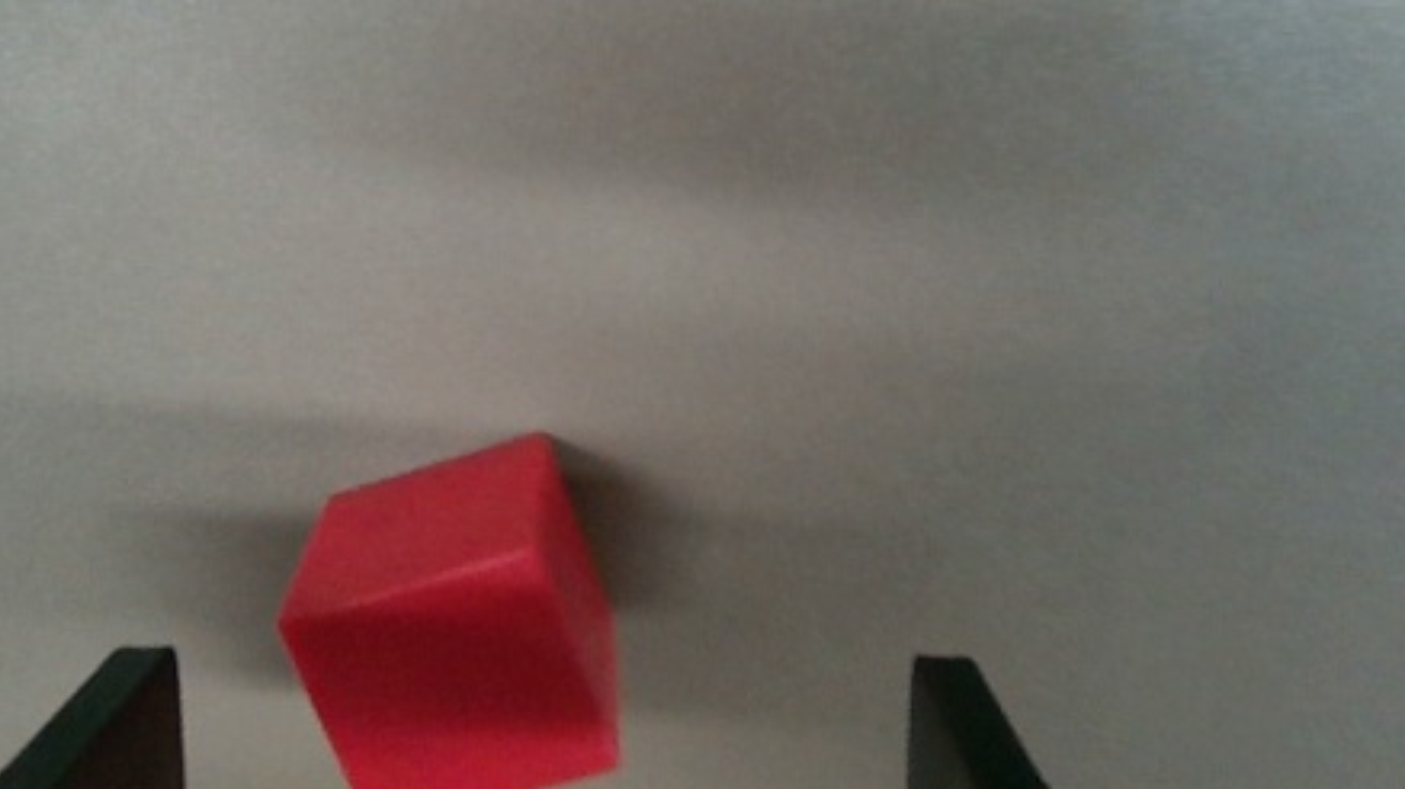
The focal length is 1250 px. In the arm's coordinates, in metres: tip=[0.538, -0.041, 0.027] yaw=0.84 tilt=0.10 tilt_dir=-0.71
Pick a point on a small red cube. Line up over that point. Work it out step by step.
Small red cube: at (450, 639)
Where the gripper would land: (547, 733)
Error right in the image ≈ -0.010 m
Error up in the image ≈ 0.018 m
Image right, in the arm's axes = (cos(yaw), sin(yaw)) = (cos(0.84), sin(0.84)) = (0.667, 0.745)
Image up, in the arm's axes = (-sin(yaw), cos(yaw)) = (-0.745, 0.667)
Move = error right * image right + error up * image up = -0.010 * (0.667, 0.745) + 0.018 * (-0.745, 0.667) = (-0.020, 0.005) m
Target = tip + move = (0.538, -0.041) + (-0.020, 0.005) = (0.518, -0.036) m
Distance to move = sqrt((-0.020)^2 + 0.005^2) = 0.021 m
Lined up to begin with (within 0.02 m)? 0.021 >= 0.02, so no
